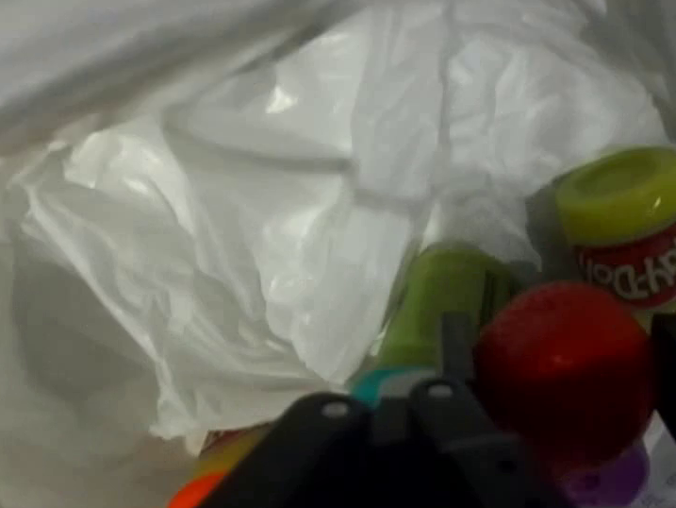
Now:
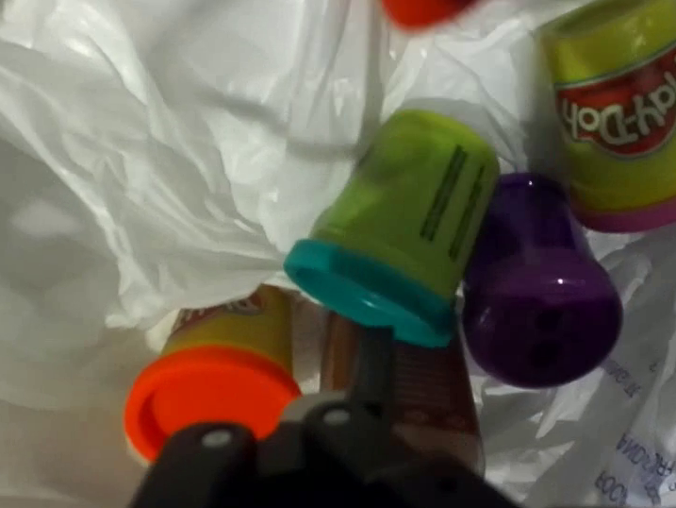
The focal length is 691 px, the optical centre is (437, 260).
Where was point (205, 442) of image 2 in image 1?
on the gripper
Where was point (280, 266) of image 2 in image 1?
[312, 383]
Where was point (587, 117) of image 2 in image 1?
[602, 273]
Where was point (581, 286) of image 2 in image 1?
moved
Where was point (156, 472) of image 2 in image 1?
on the gripper
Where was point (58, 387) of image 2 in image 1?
[98, 493]
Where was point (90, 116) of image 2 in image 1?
[145, 252]
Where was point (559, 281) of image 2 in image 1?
moved
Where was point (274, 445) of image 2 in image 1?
on the gripper
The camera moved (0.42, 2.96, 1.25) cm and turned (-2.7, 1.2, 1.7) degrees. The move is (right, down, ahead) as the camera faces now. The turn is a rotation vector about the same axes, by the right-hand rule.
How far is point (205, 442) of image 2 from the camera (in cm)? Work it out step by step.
Same point in image 1: it moves with the camera, so can't triangulate
Depth: about 10.7 cm
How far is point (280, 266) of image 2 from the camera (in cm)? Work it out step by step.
Same point in image 1: (312, 383)
Lens distortion: small
Corrected for the turn = (312, 383) rotated by (2.7, -1.2, -1.7) degrees = (301, 354)
Shift in y = 354 - 266 = 88 px
Pixels from centre = 354 - 260 = 94 px
Depth = (focal length * move down - pixels from centre * move ahead) / shift = (691 * 2.96 - 94 * 1.25) / 88 = (2045.36 - 117.5) / 88 = 1927.86 / 88 = 21.9 cm
